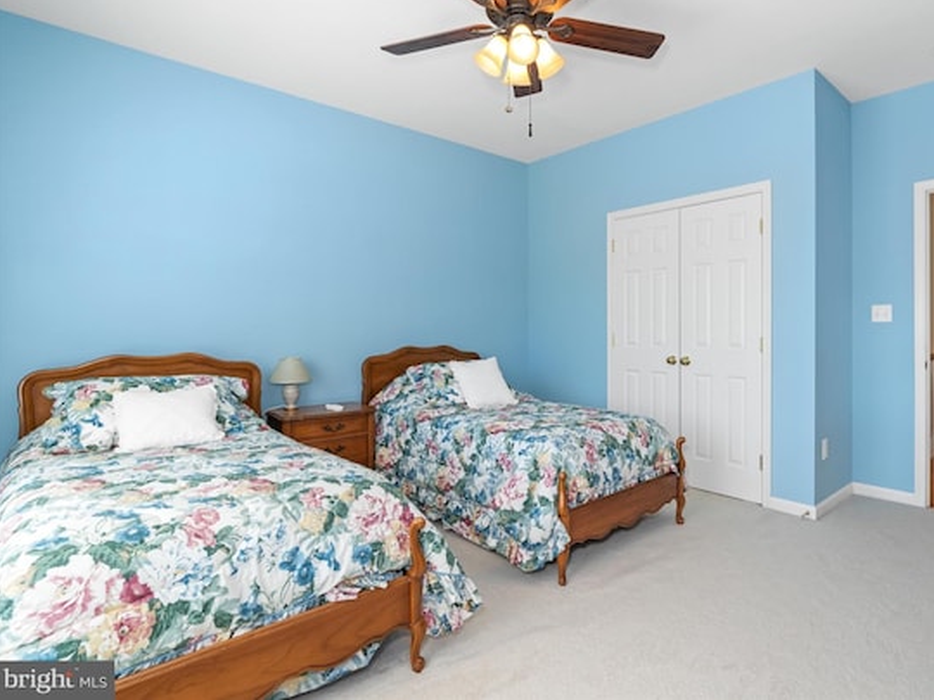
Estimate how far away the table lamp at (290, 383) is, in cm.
346.9
